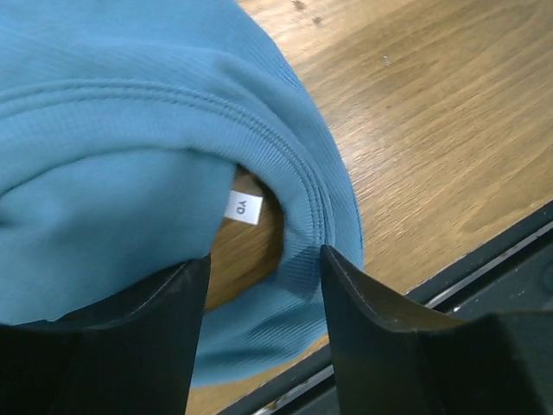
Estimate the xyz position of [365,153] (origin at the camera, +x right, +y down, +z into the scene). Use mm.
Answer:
(45, -30, 176)

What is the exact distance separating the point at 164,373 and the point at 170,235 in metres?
0.05

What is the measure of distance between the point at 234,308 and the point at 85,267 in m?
0.08

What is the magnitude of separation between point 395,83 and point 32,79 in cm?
15.4

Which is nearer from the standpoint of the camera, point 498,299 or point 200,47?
point 200,47

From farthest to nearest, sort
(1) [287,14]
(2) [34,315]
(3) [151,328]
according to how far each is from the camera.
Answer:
(1) [287,14], (2) [34,315], (3) [151,328]

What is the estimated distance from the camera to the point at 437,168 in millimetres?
189

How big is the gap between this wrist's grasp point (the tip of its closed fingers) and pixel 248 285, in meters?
0.04

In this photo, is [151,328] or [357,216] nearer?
[151,328]

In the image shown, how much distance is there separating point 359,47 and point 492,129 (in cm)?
9.3

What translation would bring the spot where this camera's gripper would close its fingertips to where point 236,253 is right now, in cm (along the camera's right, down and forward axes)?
(-1.5, 0.3, 2.2)

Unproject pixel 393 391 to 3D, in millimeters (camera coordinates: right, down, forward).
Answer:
(21, 33, 62)

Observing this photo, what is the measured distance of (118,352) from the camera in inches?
2.65

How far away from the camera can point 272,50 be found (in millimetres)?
138

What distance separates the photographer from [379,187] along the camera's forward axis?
18.3 centimetres

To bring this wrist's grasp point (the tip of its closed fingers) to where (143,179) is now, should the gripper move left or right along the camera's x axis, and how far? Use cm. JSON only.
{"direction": "left", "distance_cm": 4.0}

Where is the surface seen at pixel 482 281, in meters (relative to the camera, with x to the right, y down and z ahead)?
(0.132, 0.045, 0.218)

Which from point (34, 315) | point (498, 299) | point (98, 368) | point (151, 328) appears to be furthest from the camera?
point (498, 299)

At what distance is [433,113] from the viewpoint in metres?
0.18

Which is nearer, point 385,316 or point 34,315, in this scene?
point 385,316

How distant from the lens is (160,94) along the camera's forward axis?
0.11m

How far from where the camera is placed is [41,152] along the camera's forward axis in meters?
0.10

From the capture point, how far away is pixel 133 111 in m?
0.11

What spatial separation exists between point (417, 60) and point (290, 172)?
0.09 meters

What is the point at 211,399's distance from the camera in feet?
0.61

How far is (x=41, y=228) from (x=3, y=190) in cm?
1.6

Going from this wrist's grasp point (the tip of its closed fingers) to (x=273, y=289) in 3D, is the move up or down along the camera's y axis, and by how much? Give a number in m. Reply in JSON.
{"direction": "down", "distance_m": 0.021}
